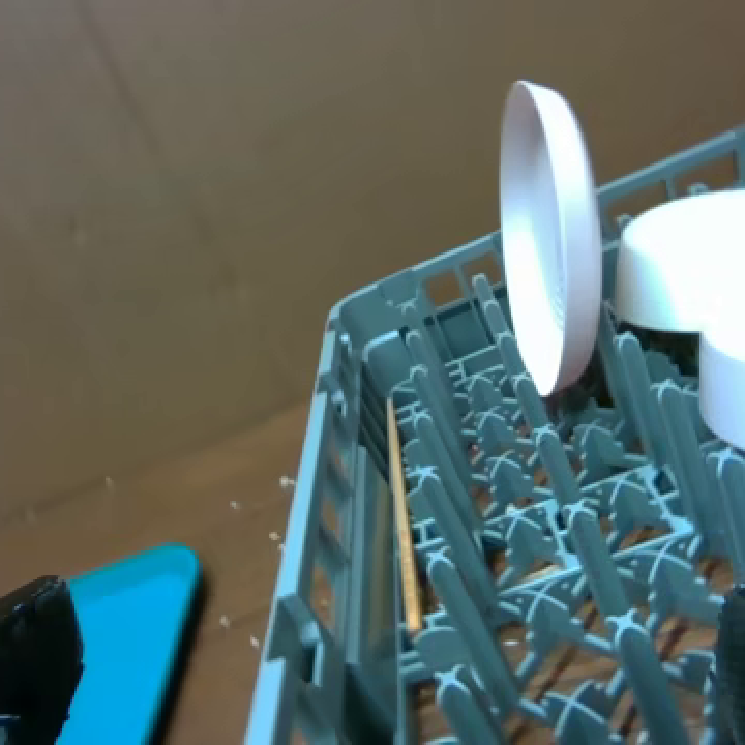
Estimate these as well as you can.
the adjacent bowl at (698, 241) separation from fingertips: 13.0 in
